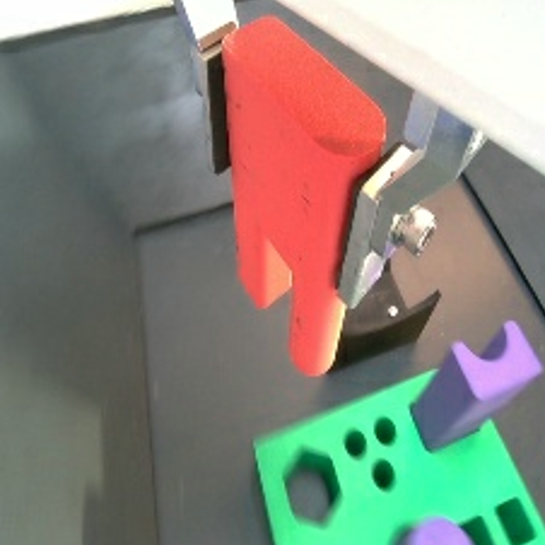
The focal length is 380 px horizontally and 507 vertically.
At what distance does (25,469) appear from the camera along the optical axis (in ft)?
0.96

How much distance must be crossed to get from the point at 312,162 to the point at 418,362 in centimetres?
38.6

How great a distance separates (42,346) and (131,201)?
0.703ft

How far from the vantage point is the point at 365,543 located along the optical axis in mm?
321

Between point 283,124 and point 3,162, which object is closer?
point 283,124

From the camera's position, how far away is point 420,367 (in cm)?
45.0

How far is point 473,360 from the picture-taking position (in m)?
0.29

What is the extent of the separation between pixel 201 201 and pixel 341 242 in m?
0.43

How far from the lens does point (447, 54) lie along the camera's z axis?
6.8 centimetres

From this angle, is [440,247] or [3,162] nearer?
[3,162]

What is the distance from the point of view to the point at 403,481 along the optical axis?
34.5cm

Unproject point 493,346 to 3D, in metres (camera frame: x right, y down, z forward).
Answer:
(0.186, 0.047, 0.319)

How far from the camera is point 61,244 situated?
41.6 cm

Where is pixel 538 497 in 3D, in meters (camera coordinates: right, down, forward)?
(0.275, 0.175, 0.388)

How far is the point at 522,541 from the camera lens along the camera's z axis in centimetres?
34.2

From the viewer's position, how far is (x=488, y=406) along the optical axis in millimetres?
303

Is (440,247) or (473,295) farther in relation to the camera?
(440,247)

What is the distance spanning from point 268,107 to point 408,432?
1.035ft

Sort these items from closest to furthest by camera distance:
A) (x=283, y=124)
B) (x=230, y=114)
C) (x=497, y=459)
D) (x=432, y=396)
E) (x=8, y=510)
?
(x=283, y=124), (x=230, y=114), (x=8, y=510), (x=432, y=396), (x=497, y=459)

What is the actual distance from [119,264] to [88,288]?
6.0 centimetres

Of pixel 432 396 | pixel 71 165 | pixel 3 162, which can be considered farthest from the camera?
pixel 71 165

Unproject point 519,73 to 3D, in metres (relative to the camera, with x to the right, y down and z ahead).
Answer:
(0.040, -0.024, 0.062)

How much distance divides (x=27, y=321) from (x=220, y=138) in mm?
288
